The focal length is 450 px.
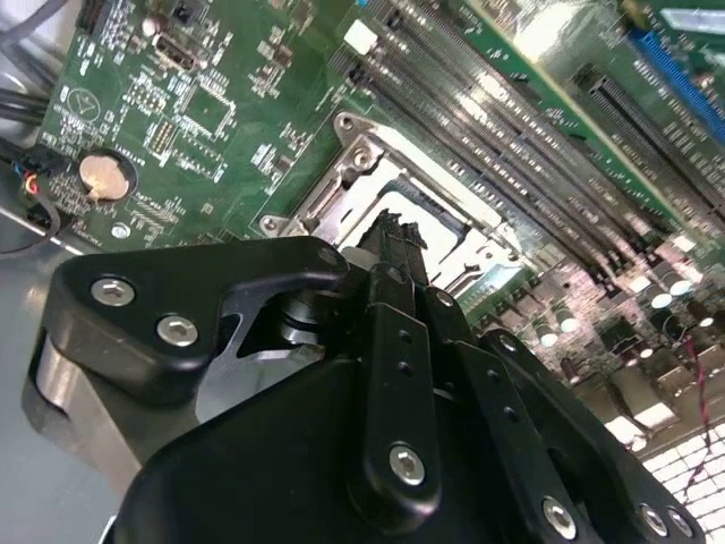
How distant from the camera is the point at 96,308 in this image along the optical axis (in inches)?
2.63

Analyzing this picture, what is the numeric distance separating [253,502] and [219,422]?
1.3 centimetres

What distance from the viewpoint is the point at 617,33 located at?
0.497 ft

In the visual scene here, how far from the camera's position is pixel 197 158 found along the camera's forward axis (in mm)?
183

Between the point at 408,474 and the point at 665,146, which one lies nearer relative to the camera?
the point at 408,474

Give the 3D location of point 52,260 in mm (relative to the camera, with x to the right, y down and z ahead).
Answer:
(-134, -4, 194)

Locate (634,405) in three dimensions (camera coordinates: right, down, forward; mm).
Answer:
(135, 67, 219)

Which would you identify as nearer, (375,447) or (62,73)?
(375,447)

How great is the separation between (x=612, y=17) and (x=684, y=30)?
0.033 meters

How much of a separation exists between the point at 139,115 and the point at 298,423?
155 mm

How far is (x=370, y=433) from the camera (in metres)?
0.065

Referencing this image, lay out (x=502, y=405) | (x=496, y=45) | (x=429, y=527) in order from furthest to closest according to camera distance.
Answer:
(x=496, y=45)
(x=502, y=405)
(x=429, y=527)

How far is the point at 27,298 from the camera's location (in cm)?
17.6

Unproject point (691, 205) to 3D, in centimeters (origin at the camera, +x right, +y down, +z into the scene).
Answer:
(13.3, -2.6, 17.8)

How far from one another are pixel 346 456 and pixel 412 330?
0.036 metres

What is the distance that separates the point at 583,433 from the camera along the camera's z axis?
0.303 ft

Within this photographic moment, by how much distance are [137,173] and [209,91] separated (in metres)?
0.050

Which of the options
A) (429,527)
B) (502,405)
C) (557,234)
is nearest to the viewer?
(429,527)

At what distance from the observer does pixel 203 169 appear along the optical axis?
0.186 meters

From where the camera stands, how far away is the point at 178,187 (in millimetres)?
191

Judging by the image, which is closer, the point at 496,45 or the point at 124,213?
the point at 496,45

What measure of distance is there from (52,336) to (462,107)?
0.480ft

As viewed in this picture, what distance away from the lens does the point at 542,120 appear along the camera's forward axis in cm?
16.5
